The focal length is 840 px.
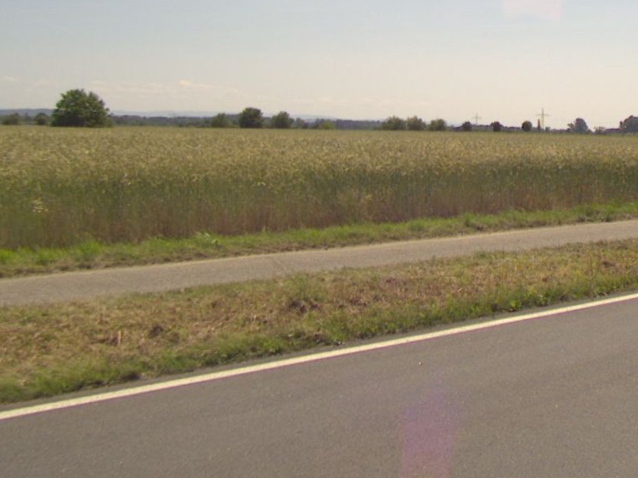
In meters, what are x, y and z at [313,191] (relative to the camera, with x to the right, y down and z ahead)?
(-0.08, -0.86, 15.85)

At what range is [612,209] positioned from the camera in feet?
59.2

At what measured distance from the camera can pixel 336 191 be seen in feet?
53.3

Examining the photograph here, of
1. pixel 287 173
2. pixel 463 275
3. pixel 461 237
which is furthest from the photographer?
pixel 287 173

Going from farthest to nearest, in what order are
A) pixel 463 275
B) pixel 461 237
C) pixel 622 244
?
1. pixel 461 237
2. pixel 622 244
3. pixel 463 275

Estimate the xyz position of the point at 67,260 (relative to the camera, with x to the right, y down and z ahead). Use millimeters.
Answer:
(-3268, 237, 11706)

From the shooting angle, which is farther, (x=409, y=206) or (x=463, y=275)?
(x=409, y=206)

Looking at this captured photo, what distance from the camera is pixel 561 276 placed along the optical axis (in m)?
9.31

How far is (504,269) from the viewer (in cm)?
999

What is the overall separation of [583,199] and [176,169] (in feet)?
33.5

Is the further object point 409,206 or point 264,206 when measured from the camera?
point 409,206

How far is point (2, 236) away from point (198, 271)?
347cm

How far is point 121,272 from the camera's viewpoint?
36.4 ft

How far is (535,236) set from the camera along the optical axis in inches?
567

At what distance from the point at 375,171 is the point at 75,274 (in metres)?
7.33

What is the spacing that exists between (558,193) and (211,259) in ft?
34.0

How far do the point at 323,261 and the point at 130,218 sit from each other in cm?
371

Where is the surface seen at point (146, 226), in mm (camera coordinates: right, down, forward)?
(-2691, -218, 13882)

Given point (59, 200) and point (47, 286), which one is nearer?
point (47, 286)

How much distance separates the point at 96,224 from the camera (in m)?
13.5

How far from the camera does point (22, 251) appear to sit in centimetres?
1192

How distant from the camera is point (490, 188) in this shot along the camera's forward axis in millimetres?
18102

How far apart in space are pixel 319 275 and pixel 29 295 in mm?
3069
